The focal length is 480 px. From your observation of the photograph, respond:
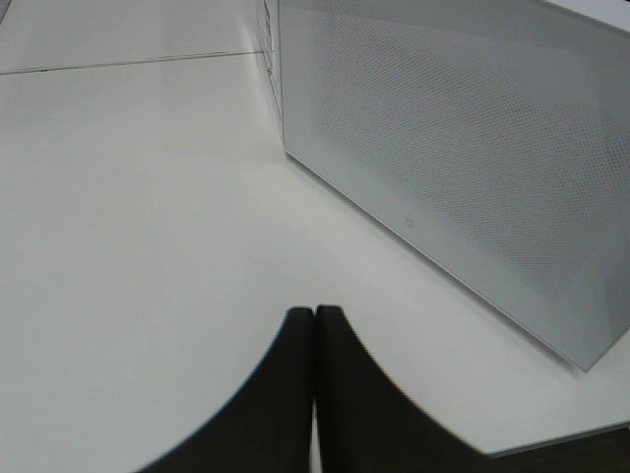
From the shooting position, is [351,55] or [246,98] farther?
[246,98]

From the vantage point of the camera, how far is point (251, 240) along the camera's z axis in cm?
45.4

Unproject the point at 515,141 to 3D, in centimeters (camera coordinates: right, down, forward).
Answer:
(12.7, -4.6, 30.7)

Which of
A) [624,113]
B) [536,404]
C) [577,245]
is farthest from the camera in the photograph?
[536,404]

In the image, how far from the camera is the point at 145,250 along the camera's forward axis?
446 mm

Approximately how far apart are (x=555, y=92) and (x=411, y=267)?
20.5cm

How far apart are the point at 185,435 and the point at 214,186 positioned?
0.24 meters

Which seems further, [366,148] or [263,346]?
[366,148]

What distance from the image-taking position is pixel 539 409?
13.92 inches

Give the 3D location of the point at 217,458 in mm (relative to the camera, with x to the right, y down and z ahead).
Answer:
(-12, 30, 61)

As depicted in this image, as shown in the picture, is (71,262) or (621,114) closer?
(621,114)

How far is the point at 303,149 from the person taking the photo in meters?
0.50

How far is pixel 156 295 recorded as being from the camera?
0.41 metres

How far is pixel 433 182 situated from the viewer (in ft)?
1.25

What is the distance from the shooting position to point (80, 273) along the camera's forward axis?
428 mm

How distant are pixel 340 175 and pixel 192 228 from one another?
0.496ft

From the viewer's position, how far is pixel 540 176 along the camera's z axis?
12.03 inches

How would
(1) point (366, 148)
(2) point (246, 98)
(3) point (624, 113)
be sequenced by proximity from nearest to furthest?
(3) point (624, 113), (1) point (366, 148), (2) point (246, 98)

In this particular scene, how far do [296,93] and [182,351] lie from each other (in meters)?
0.25

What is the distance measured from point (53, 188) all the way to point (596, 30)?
1.578 ft

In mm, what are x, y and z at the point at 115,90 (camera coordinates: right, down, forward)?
(-247, -156, 613)

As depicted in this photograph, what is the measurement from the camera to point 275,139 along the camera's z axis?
55.4 centimetres

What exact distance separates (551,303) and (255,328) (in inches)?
8.82
